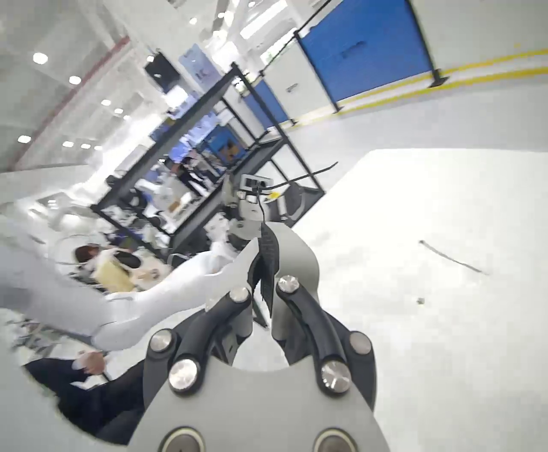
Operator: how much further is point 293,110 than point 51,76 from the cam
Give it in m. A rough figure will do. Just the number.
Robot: 1.4
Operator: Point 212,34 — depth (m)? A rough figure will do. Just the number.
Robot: 3.8
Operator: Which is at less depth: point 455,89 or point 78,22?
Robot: point 455,89
